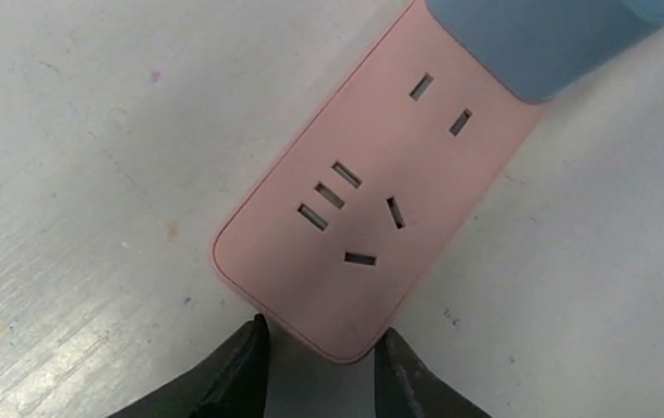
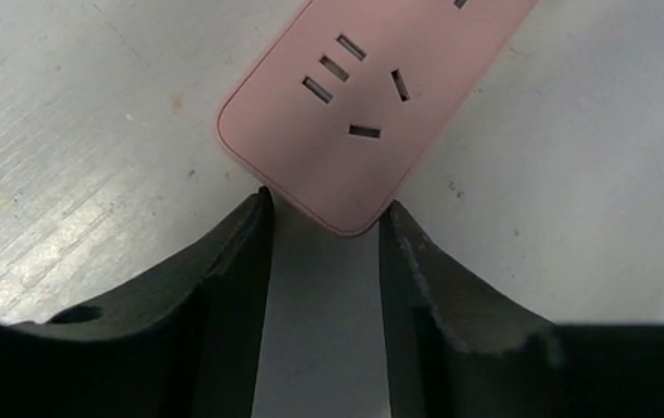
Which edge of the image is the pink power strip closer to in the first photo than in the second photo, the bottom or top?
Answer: Bottom
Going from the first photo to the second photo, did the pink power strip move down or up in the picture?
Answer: Up
